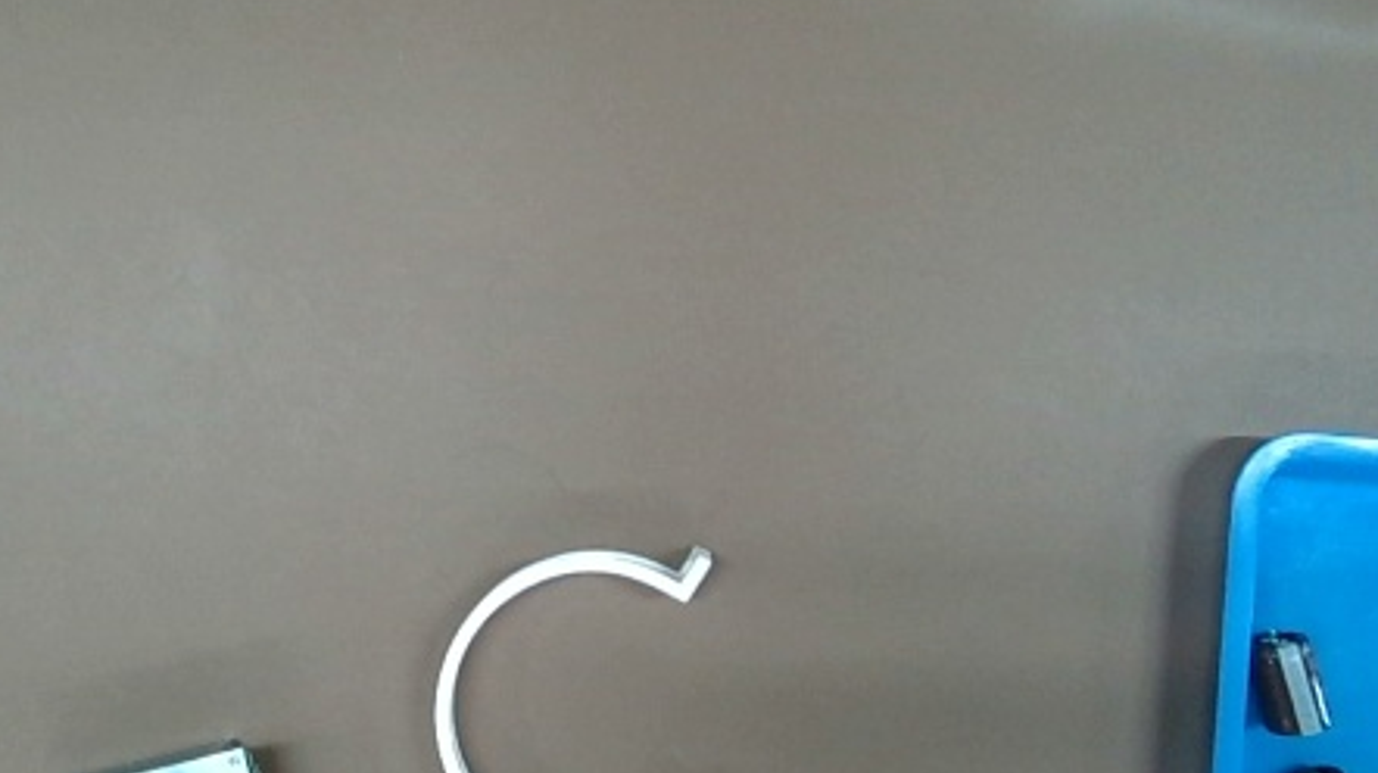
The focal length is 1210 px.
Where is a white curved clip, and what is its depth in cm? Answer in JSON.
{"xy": [587, 562], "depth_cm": 61.5}
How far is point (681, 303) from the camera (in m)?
0.64
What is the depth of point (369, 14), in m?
0.65
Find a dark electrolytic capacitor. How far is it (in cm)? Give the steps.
Pixel: (1286, 665)
Edges: (1274, 630), (1300, 732)
Apparent span = sqrt((1300 - 1274)**2 + (732 - 630)**2) = 105 px
True span ~ 5.1 cm
Depth = focal length * true span / apparent span = 1210 * 5.1 / 105 = 58.8 cm
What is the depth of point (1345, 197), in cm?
63.1
